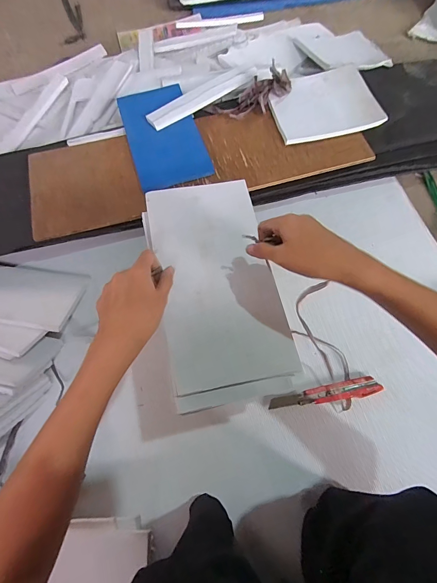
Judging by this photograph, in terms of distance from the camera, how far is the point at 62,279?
657mm

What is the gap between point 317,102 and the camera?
70.5cm

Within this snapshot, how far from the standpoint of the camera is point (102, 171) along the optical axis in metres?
0.665

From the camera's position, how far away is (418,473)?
0.514 m

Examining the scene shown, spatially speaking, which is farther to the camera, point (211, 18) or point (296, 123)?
point (211, 18)

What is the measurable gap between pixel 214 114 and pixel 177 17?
587 mm

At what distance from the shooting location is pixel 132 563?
418 mm

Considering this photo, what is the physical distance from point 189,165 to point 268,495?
2.034 ft

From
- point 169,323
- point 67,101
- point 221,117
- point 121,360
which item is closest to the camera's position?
point 121,360

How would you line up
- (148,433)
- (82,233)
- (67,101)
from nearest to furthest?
(148,433) < (82,233) < (67,101)

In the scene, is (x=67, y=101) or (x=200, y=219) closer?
(x=200, y=219)

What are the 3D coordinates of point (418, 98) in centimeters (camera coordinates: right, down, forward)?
(45.2, -43.6, 72.5)

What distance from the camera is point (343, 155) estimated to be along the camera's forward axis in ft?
2.186

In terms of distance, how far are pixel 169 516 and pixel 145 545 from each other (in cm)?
8.0

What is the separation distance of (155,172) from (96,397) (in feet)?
1.638

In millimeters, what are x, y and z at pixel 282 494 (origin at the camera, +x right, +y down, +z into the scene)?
(104, 328, 521)

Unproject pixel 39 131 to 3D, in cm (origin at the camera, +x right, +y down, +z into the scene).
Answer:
(-45.7, -40.8, 81.9)

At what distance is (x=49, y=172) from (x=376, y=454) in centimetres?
81.4

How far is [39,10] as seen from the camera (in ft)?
3.494

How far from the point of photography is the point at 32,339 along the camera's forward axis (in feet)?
1.844

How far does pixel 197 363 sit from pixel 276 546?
0.346m

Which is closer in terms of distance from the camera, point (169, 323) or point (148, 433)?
point (169, 323)

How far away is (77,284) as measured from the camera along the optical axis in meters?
0.647
